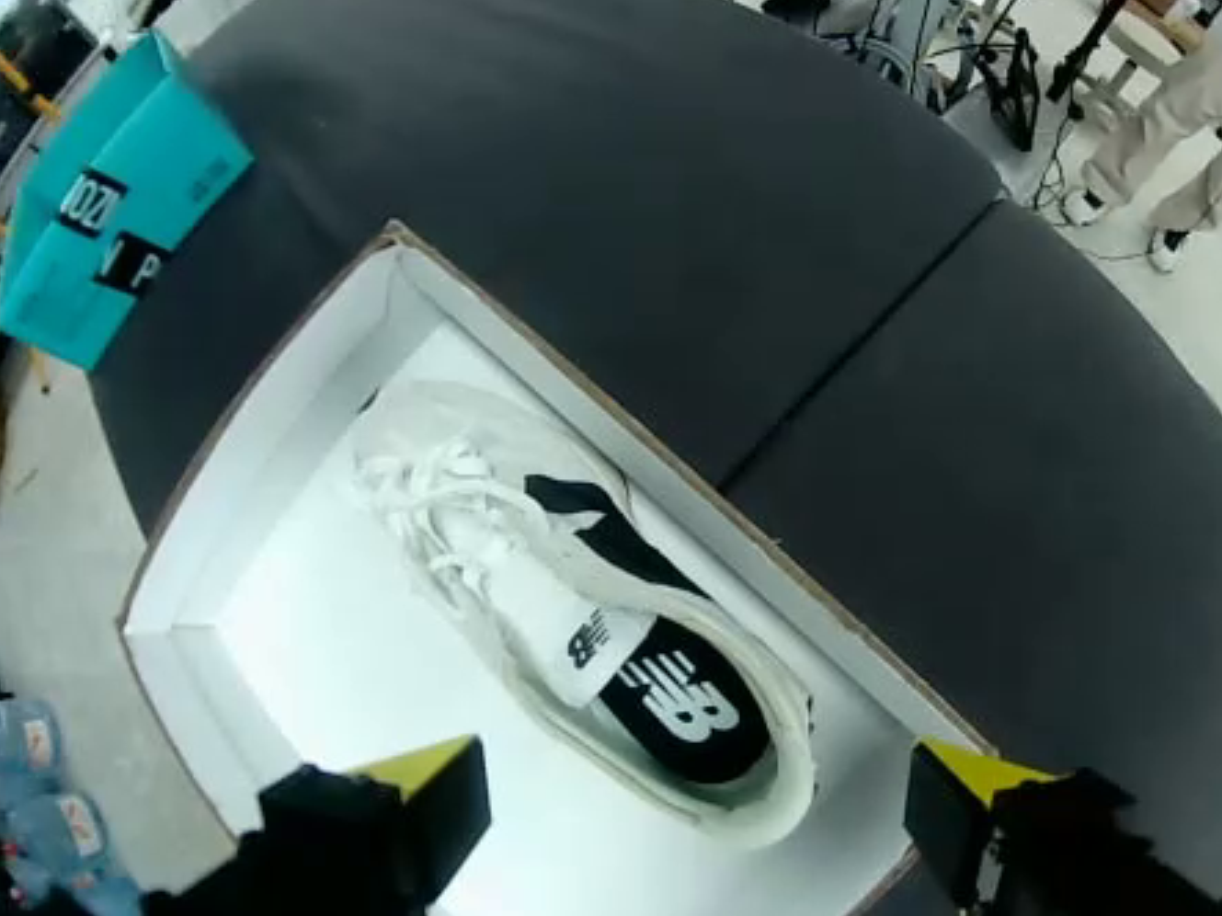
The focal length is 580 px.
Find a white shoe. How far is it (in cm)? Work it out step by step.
Position in the image: (619, 655)
Edges: (505, 683), (656, 550)
Apparent size = sqrt((656 - 505)^2 + (683 - 550)^2) = 201 px
Real size ≈ 8.3 cm
Distance from the camera = focal length * real size / apparent size = 580 * 8.3 / 201 = 24.0 cm
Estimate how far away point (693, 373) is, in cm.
32.7
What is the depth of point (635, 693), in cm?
26.5
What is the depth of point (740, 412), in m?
0.324
